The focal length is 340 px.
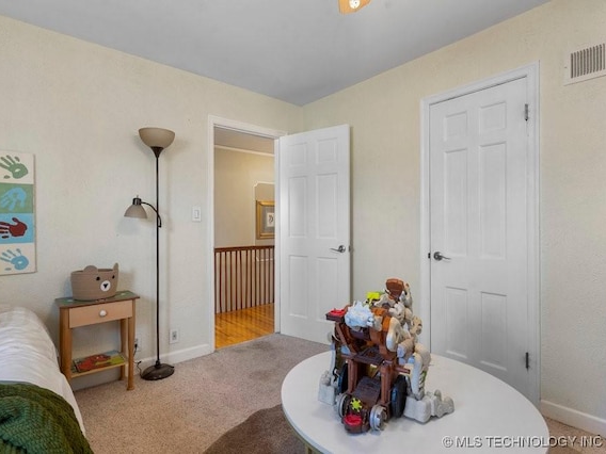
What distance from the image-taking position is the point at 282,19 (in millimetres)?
2191

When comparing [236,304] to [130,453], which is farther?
[236,304]

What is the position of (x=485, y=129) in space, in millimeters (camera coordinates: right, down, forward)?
(1228, -656, 2341)

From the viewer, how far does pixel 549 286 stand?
207cm

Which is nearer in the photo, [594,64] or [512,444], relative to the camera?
[512,444]

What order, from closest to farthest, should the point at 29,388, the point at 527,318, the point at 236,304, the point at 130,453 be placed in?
the point at 29,388 < the point at 130,453 < the point at 527,318 < the point at 236,304

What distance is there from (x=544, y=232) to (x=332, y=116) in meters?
2.11

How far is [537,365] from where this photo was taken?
2.12 meters

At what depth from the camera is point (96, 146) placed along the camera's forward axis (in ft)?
8.09

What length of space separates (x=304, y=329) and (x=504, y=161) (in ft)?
7.52

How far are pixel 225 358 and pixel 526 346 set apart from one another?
2238 mm

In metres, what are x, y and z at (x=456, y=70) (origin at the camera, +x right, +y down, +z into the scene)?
(1.10, -1.13, 2.51)

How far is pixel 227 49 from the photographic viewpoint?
2.55 m

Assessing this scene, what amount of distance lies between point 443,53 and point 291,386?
8.23 feet

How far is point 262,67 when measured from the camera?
9.36 ft

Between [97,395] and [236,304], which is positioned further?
[236,304]

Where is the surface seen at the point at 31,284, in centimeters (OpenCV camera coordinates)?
(-179, 38, 221)

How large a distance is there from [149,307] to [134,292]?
0.58ft

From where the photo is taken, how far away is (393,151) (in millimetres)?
2911

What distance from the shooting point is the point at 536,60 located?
6.95 feet

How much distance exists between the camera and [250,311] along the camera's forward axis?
15.9ft

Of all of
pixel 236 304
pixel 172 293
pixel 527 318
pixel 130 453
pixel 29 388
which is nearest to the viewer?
pixel 29 388

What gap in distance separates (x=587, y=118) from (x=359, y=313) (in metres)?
1.81
